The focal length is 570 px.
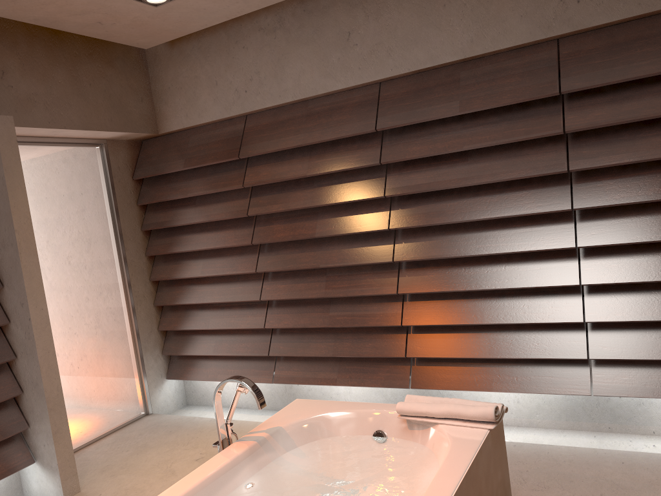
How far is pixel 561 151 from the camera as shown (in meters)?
2.85

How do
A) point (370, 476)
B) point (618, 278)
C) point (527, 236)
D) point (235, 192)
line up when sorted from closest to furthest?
point (370, 476) → point (618, 278) → point (527, 236) → point (235, 192)

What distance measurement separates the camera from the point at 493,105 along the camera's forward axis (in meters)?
2.92

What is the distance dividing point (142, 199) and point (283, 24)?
5.38 ft

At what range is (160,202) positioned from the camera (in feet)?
13.9

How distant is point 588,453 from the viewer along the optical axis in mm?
2717

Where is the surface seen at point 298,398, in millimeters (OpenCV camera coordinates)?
(-222, 1044, 3980)

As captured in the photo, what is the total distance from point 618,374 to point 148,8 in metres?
3.09

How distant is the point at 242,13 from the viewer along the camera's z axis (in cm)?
333

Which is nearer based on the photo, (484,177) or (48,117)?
(484,177)

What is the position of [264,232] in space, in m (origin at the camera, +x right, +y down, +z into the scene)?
(-0.43, -0.10, 3.75)

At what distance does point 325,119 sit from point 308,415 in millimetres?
1860

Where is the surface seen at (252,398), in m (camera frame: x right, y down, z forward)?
(-0.57, 1.10, 4.18)

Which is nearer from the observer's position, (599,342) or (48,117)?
(599,342)

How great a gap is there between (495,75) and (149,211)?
2627mm

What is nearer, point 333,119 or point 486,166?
point 486,166

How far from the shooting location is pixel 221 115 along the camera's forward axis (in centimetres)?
384

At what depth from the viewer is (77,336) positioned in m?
3.73

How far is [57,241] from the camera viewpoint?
144 inches

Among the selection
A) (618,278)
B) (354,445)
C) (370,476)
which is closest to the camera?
(370,476)

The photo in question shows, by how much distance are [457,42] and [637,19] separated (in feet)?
2.78

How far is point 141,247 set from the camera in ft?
13.9

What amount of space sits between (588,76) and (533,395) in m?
1.71
